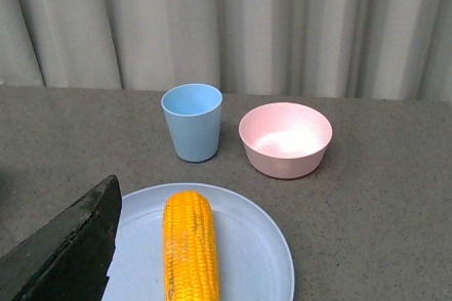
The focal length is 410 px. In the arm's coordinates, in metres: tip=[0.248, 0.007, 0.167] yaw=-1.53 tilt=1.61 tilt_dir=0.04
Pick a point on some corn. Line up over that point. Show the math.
Corn: at (191, 261)
Going straight down, the gripper lands: below the image
Gap right in the image ≈ -0.061 m
Gap up in the image ≈ 0.161 m
Image right, in the arm's axes = (cos(yaw), sin(yaw)) = (cos(-1.53), sin(-1.53)) = (0.041, -0.999)
Image up, in the arm's axes = (-sin(yaw), cos(yaw)) = (0.999, 0.041)
Move = gap right × image right + gap up × image up = -0.061 × (0.041, -0.999) + 0.161 × (0.999, 0.041) = (0.158, 0.068) m
New position = tip + move = (0.248, 0.007) + (0.158, 0.068) = (0.406, 0.075) m
Distance to move = √(0.158² + 0.068²) = 0.172 m
Lined up to begin with (within 0.02 m)? 0.172 ≥ 0.02, so no
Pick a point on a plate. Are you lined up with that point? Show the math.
Plate: at (261, 263)
Going straight down, the gripper lands: below the image
Gap right in the image ≈ 0.000 m
Gap up in the image ≈ 0.191 m
Image right, in the arm's axes = (cos(yaw), sin(yaw)) = (cos(-1.53), sin(-1.53)) = (0.041, -0.999)
Image up, in the arm's axes = (-sin(yaw), cos(yaw)) = (0.999, 0.041)
Move = gap right × image right + gap up × image up = 0.000 × (0.041, -0.999) + 0.191 × (0.999, 0.041) = (0.191, 0.008) m
New position = tip + move = (0.248, 0.007) + (0.191, 0.008) = (0.439, 0.015) m
Distance to move = √(0.191² + 0.008²) = 0.191 m
Lined up (within 0.02 m)? 0.191 ≥ 0.02, so no
